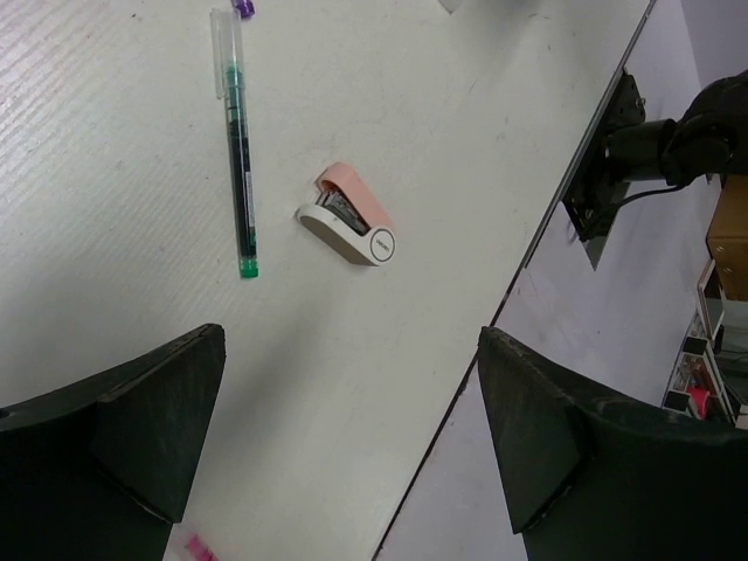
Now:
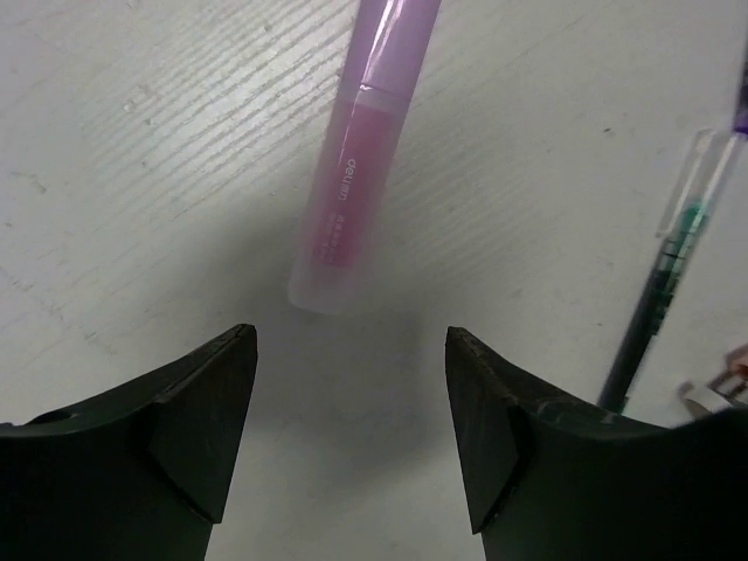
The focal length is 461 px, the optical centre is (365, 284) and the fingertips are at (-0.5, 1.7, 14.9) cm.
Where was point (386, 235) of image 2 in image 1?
out of view
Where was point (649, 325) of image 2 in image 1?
[240, 165]
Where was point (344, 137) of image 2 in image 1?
out of view
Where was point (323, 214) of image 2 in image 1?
out of view
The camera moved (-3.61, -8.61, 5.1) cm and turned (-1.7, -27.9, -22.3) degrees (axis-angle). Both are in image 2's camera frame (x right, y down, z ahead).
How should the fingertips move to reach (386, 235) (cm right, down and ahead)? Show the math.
Match in image 1: out of view, so can't triangulate
Estimated depth: about 17.3 cm
Right of the camera = (x - centre x) * depth / focal length = (386 - 365) * 17.3 / 461 = 0.8 cm
Down from the camera = (y - centre y) * depth / focal length = (235 - 284) * 17.3 / 461 = -1.8 cm
Offset = (right, down, depth) - fingertips = (0.8, -1.8, 17.3) - (-0.5, 1.7, 14.9) = (1.3, -3.5, 2.4) cm
Between the fingers? no
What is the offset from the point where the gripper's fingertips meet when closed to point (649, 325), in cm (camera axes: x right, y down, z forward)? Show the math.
Match in image 1: (240, 165)
Lens distortion: small
Without the rotation = (240, 165) rotated by (1.7, 27.9, 22.3) degrees = (523, 154)
Shift in y = 154 - 325 = -171 px
Pixels from centre = 154 - 284 = -130 px
Depth = (focal length * move down - pixels from centre * move ahead) / shift = (461 * (-8.61) - (-130) * 5.1) / (-171) = (-3969.21 - (-663)) / (-171) = -3306.21 / (-171) = 19.3 cm
Right of the camera = (x - centre x) * depth / focal length = (649 - 365) * 19.3 / 461 = 11.9 cm
Down from the camera = (y - centre y) * depth / focal length = (325 - 284) * 19.3 / 461 = 1.7 cm
Offset = (right, down, depth) - fingertips = (11.9, 1.7, 19.3) - (-0.5, 1.7, 14.9) = (12.4, 0.0, 4.4) cm
Between the fingers? no
